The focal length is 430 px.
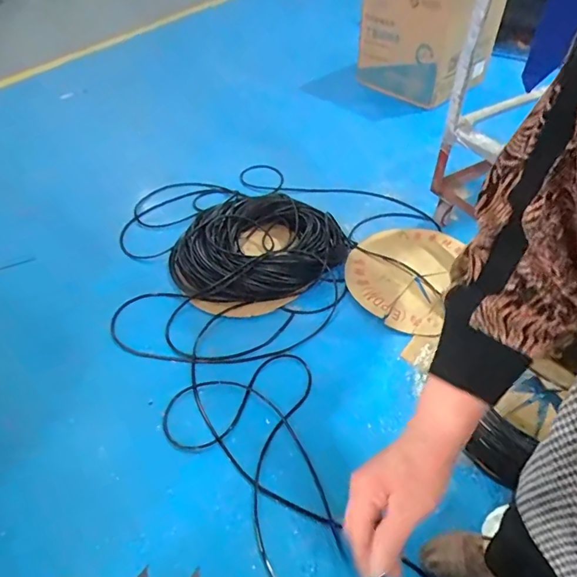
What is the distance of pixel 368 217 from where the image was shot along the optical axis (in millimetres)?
1621

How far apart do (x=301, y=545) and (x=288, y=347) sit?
51.2 cm

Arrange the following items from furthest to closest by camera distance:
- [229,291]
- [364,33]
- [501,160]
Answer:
[364,33] → [229,291] → [501,160]

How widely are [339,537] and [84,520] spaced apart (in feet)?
2.055

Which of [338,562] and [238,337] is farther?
[238,337]

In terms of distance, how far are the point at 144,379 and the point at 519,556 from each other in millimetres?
927

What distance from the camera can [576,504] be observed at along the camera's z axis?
0.475m

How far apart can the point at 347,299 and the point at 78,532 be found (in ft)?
3.084

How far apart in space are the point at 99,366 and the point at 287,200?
844mm

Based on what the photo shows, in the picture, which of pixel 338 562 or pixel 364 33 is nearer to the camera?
pixel 338 562

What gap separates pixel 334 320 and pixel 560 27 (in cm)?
90.5

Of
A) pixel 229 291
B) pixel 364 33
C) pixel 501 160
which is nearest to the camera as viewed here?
pixel 501 160

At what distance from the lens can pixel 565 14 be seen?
3.153 feet

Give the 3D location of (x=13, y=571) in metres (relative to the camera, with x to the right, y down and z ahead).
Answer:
(-0.627, 0.646, 0.983)

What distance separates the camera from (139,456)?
1081 millimetres

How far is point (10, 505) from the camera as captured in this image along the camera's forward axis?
1.055 metres

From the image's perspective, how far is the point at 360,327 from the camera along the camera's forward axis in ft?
4.261

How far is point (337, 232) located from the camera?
57.05 inches

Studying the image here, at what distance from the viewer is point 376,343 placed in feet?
4.155

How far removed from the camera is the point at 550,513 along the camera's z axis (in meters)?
0.522

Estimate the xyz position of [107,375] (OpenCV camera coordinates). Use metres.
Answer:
(-0.497, 0.239, 1.181)

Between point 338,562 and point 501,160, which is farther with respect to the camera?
point 338,562

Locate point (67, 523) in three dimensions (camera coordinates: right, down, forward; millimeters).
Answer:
(-541, 576, 1056)
